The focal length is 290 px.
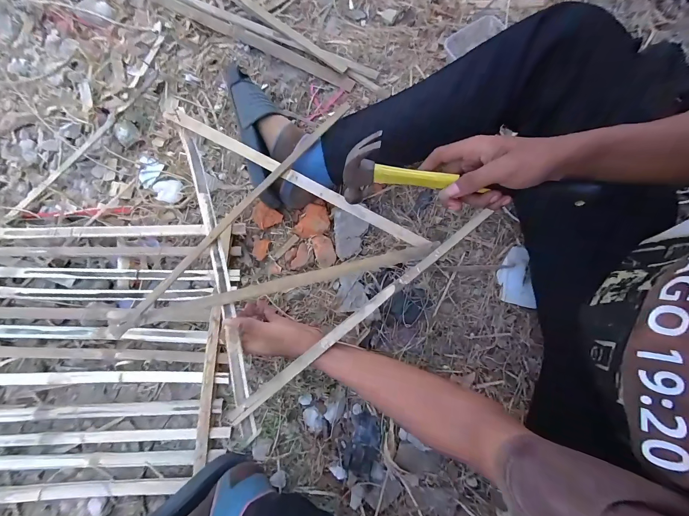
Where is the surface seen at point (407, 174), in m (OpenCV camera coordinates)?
(0.071, -0.094, 0.327)

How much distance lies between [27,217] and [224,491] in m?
0.602

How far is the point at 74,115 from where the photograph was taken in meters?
0.585

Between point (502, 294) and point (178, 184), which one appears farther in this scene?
point (178, 184)

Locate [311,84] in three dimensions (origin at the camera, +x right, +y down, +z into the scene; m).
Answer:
(-0.065, -0.346, 0.580)

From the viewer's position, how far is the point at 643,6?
0.588 m

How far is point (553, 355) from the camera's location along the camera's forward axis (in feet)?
1.584

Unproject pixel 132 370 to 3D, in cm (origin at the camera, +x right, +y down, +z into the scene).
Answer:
(-35.6, 18.9, 48.8)

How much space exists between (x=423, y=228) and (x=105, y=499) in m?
0.662

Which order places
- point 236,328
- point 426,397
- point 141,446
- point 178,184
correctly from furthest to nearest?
point 178,184, point 141,446, point 236,328, point 426,397

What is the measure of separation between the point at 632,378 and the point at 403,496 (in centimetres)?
39.2

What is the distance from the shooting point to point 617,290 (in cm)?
27.5

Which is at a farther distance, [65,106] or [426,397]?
[65,106]

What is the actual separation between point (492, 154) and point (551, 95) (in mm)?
161

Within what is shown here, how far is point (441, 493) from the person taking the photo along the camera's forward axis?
1.496 feet

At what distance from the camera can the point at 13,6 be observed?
2.061 feet

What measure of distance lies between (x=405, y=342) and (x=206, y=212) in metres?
0.389

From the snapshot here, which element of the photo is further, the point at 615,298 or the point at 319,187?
the point at 319,187

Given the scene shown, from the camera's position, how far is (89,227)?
51.9 centimetres

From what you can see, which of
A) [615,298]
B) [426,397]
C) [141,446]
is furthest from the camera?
[141,446]

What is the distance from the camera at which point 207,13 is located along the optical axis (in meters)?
0.620

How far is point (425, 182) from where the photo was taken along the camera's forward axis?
329 millimetres

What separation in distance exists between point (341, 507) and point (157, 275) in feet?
1.591
